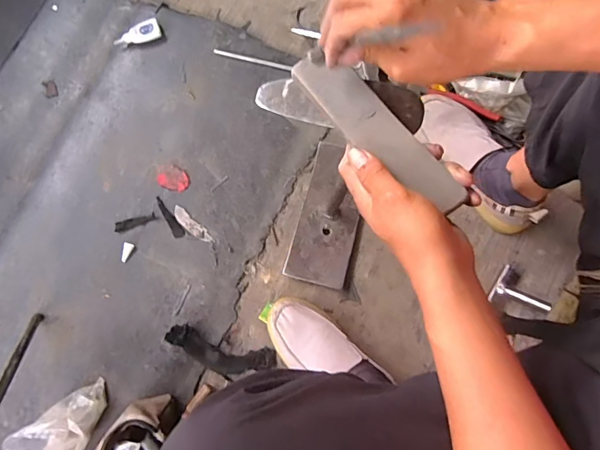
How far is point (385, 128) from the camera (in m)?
0.376
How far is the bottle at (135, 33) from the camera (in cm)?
84.4
